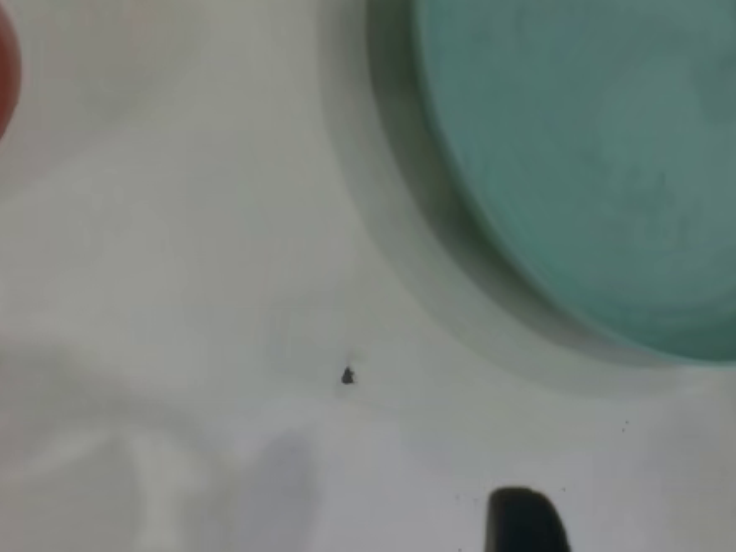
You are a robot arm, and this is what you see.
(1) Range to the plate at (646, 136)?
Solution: 34.4 centimeters
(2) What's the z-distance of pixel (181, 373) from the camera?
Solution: 26.9 centimeters
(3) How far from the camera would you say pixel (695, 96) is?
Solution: 35.6 centimeters
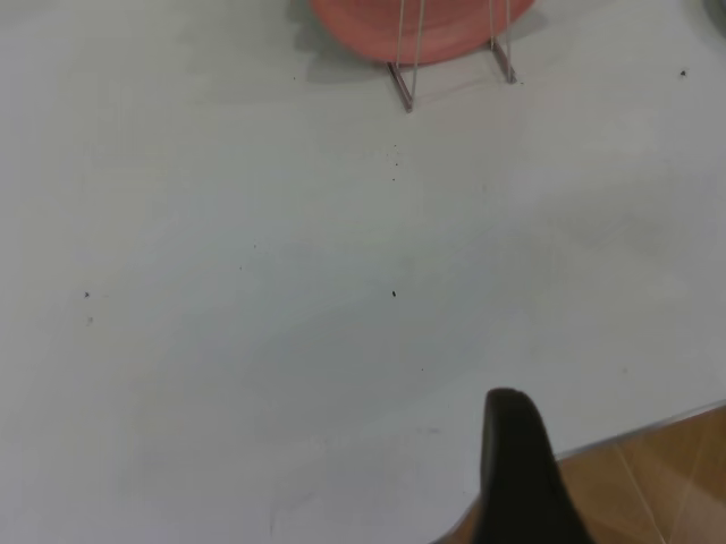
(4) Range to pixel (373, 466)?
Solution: 42.2 centimeters
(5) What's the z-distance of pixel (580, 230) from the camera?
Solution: 48.5 centimeters
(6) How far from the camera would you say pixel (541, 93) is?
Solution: 54.2 centimeters
